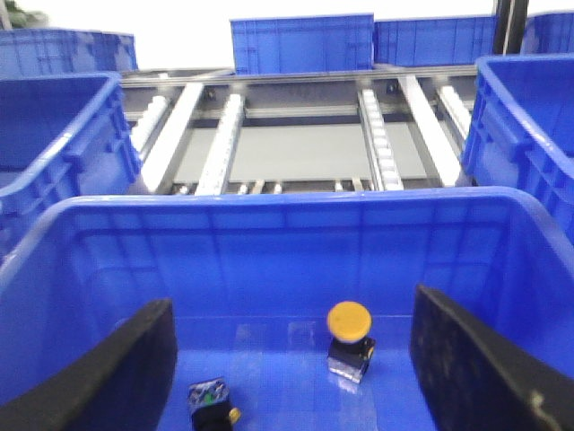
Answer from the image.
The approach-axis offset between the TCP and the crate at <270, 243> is 28.3 centimeters.
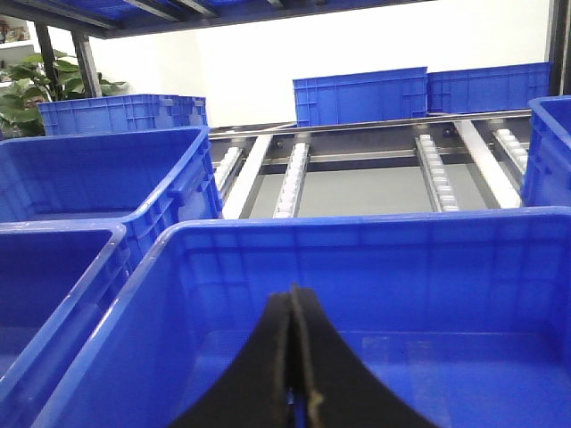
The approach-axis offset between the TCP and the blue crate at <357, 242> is 32.3 centimeters.
